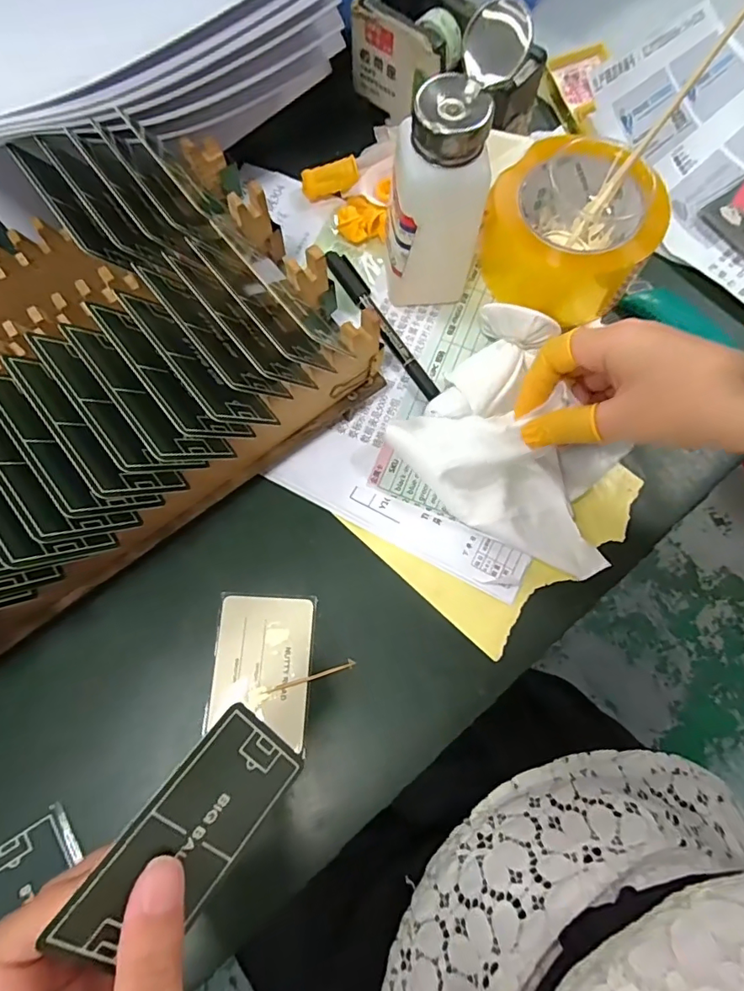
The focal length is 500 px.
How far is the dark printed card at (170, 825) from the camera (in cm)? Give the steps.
Edges: (269, 726), (80, 960)
Real span: about 10.9 cm
Span in pixels = sqrt((269 - 80)^2 + (960 - 726)^2) = 301 px
Depth = focal length * real span / span in pixels = 500 * 10.9 / 301 = 18.1 cm
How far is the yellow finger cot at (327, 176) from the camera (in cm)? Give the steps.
Edges: (301, 189), (358, 171)
Real span: about 4.5 cm
Span in pixels = sqrt((358 - 301)^2 + (189 - 171)^2) = 60 px
Depth = focal length * real span / span in pixels = 500 * 4.5 / 60 = 37.5 cm
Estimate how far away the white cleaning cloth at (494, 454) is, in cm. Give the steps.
Edges: (394, 423), (588, 579)
Real span: about 15.4 cm
Span in pixels = sqrt((588 - 394)^2 + (579 - 423)^2) = 249 px
Depth = focal length * real span / span in pixels = 500 * 15.4 / 249 = 30.9 cm
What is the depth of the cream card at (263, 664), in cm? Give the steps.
Edges: (310, 599), (295, 751)
Real span: about 8.9 cm
Span in pixels = sqrt((310 - 295)^2 + (751 - 599)^2) = 153 px
Depth = focal length * real span / span in pixels = 500 * 8.9 / 153 = 29.1 cm
